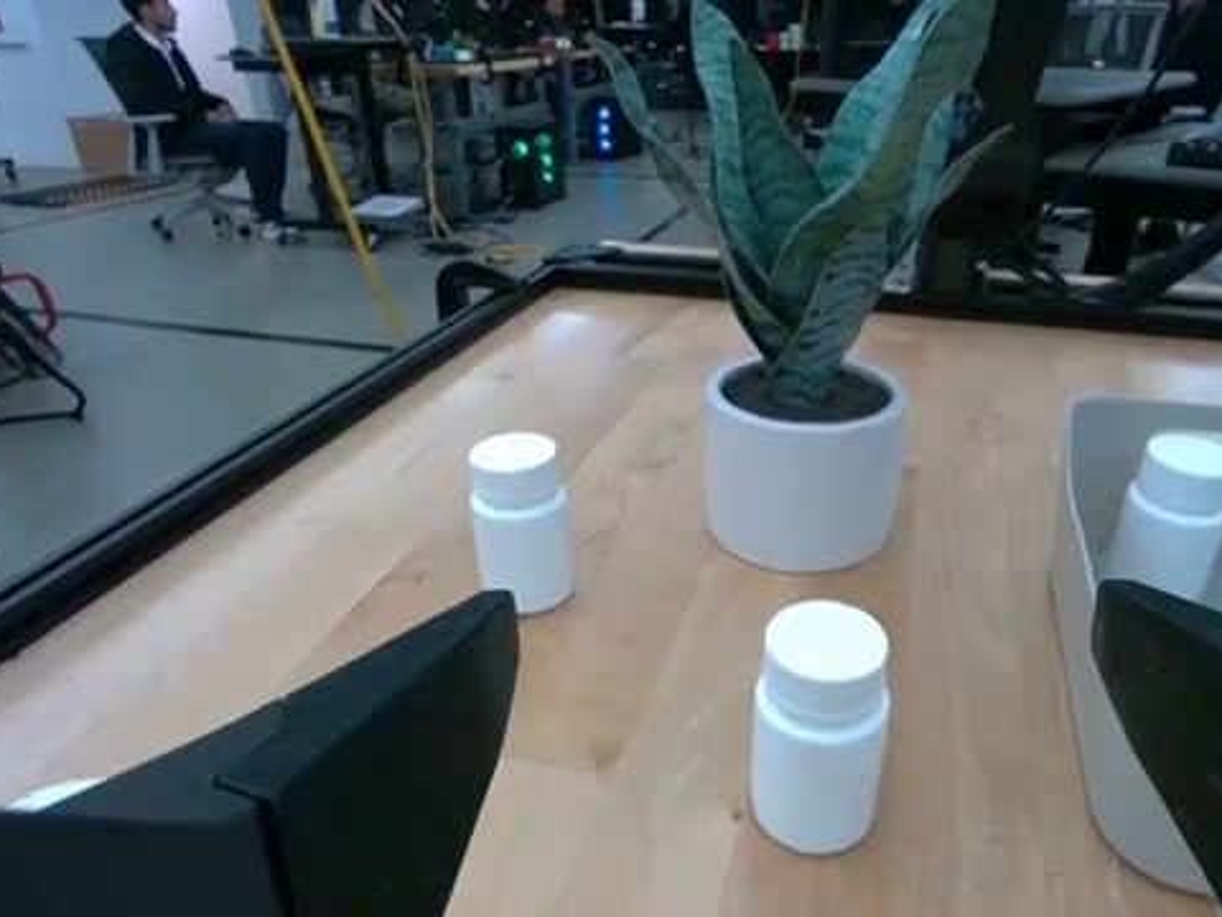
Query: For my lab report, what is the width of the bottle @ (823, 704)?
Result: 38 millimetres
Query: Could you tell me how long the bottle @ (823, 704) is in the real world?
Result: 80 millimetres
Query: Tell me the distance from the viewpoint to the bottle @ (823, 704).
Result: 230 millimetres
